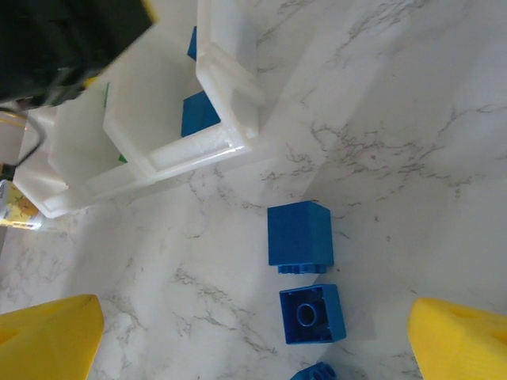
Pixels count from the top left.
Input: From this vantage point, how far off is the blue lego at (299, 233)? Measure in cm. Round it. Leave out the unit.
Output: 19
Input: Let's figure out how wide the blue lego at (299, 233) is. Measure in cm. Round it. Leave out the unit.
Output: 4
